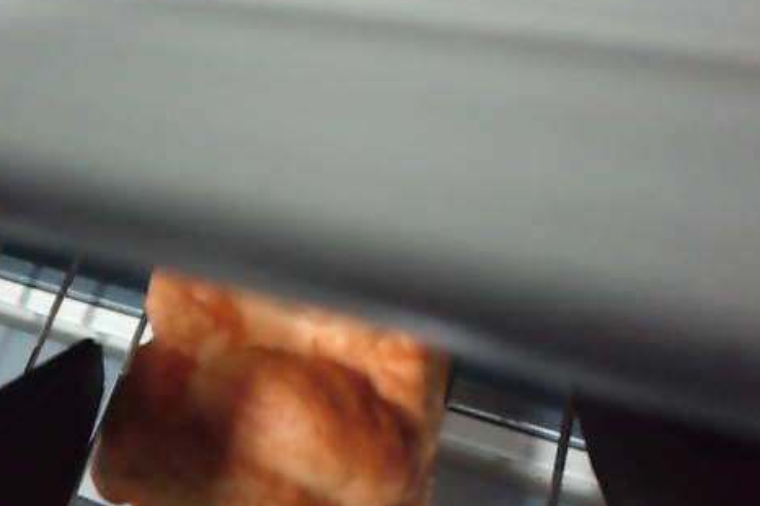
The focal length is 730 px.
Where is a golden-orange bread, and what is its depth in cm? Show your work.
Pixel: (269, 431)
Endpoints: (104, 423), (428, 499)
Size in the image = √((428 - 104)² + (499 - 423)²) = 333 px
Actual size ≈ 5.1 cm
Distance from the camera = focal length × actual size / size in the image = 730 × 5.1 / 333 = 11.2 cm
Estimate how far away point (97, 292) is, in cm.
20.6
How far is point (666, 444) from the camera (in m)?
0.092
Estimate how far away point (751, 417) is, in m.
0.117
